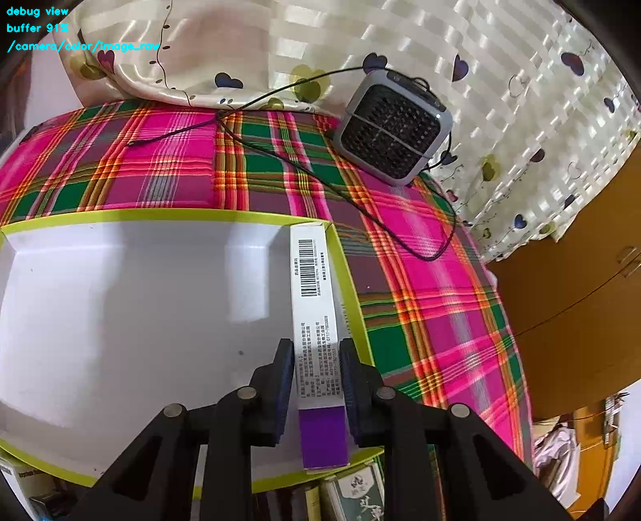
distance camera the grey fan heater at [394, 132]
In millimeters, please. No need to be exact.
234 millimetres
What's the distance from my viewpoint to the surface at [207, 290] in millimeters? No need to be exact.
142 millimetres
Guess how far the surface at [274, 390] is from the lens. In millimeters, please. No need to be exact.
79 millimetres
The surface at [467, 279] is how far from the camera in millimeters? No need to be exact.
268 millimetres
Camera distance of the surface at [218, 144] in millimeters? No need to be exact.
218 millimetres
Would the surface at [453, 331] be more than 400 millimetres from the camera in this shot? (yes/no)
no
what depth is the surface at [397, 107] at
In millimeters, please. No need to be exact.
210 millimetres
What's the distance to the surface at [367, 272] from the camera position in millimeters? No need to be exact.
205 millimetres
